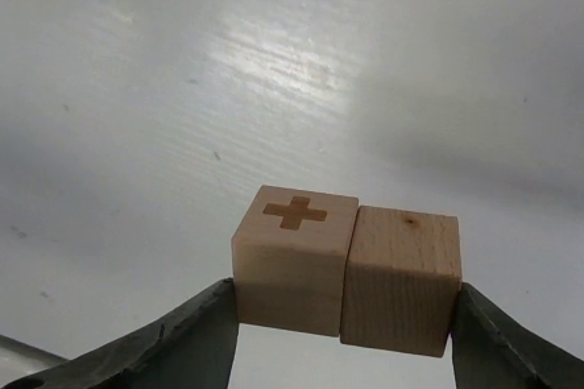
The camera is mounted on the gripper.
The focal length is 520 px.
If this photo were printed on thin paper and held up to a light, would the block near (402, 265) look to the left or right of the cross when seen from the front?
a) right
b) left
a)
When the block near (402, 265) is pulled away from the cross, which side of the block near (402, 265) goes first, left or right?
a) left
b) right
b)
